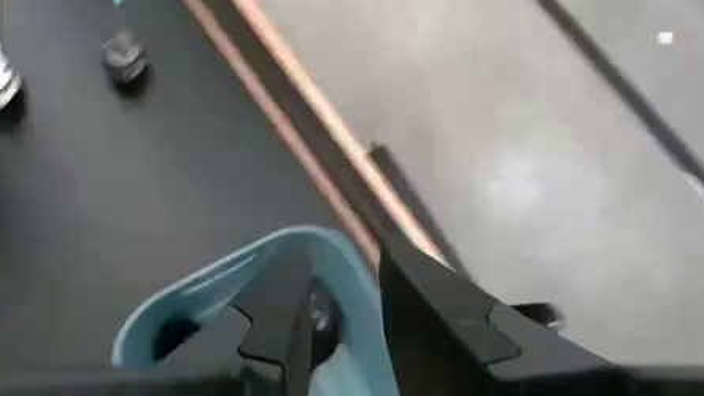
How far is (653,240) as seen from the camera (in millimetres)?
1574

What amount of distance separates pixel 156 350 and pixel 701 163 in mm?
1850

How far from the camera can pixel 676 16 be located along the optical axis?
1.854 m

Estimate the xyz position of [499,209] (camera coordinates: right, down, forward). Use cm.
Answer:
(39.4, 2.9, 145.7)

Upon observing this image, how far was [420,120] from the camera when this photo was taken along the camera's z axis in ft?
4.803

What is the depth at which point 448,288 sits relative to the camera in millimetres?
83

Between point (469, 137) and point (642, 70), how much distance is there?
684mm

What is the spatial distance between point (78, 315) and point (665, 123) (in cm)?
181.7

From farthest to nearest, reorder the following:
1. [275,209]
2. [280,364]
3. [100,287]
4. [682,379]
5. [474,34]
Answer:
[474,34] → [275,209] → [100,287] → [280,364] → [682,379]

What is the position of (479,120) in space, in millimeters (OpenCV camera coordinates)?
(355, -222, 1517)

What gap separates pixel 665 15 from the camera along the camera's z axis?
1841mm

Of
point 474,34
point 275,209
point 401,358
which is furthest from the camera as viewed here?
point 474,34

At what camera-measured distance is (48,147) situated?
34.8 centimetres

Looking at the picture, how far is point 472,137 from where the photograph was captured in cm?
149.5

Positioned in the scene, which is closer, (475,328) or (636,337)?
(475,328)

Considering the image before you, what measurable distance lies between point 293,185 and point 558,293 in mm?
1224

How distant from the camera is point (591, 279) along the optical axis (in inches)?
58.30

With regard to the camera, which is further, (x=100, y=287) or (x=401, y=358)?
(x=100, y=287)

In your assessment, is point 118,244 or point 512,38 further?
point 512,38

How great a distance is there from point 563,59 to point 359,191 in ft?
4.849

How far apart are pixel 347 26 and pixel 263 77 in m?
1.147

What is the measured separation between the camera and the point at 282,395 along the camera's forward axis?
2.63 inches

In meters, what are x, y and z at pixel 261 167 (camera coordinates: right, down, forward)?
(-0.070, -0.023, 0.392)
